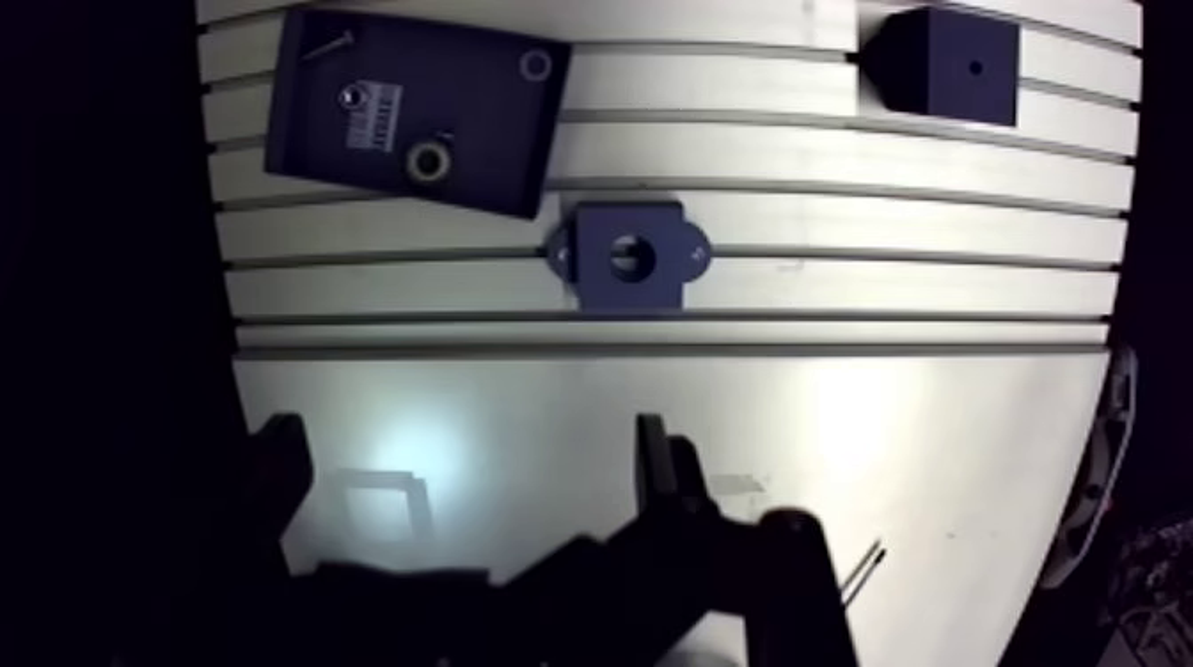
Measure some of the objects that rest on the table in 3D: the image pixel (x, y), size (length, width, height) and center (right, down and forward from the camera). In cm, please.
1. dark blue block: [434, 110]; [20.5, 12.8, 3.3]; [-13.0, -16.0, 44.9] cm
2. dark blue block: [670, 252]; [9.7, 9.3, 2.2]; [2.4, -5.7, 48.6] cm

